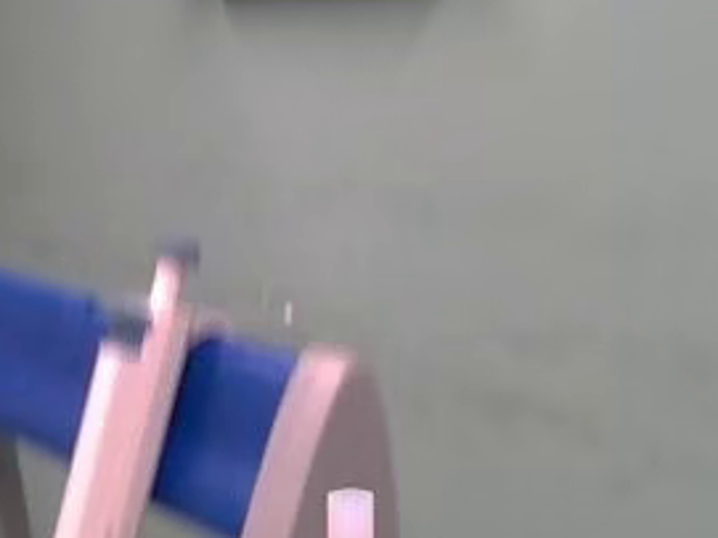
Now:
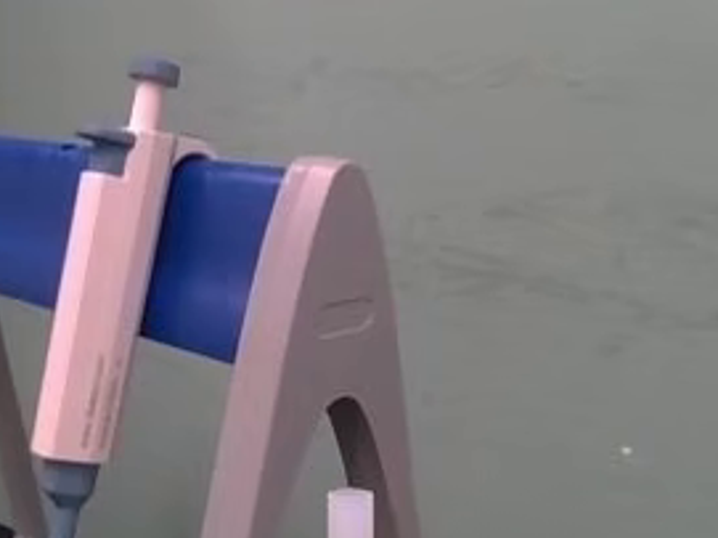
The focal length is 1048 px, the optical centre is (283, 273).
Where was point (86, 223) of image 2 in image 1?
[102, 400]
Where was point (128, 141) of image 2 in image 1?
[147, 320]
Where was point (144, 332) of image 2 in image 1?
[154, 497]
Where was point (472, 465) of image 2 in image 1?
out of view
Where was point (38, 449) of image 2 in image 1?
out of view
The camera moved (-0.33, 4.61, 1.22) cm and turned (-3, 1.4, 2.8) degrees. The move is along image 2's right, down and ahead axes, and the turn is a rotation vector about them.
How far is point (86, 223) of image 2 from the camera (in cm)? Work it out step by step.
Match in image 1: (102, 400)
Lens distortion: small
Without the rotation = (102, 400) rotated by (3, -1.4, -2.8) degrees = (82, 354)
Shift in y = 354 − 223 = 131 px
Pixels from centre = 354 − 273 = 81 px
Depth = (focal length × move down − pixels from centre × move ahead) / shift = (1048 × 4.61 − 81 × 1.22) / 131 = (4831.28 − 98.82) / 131 = 4732.46 / 131 = 36.1 cm
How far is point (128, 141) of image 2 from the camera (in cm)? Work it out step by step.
Match in image 1: (147, 320)
Lens distortion: small
Without the rotation = (147, 320) rotated by (3, -1.4, -2.8) degrees = (122, 272)
Shift in y = 272 − 141 = 131 px
Pixels from centre = 272 − 273 = -1 px
Depth = (focal length × move down − pixels from centre × move ahead) / shift = (1048 × 4.61 − (-1) × 1.22) / 131 = (4831.28 − (-1.22)) / 131 = 4832.5 / 131 = 36.9 cm
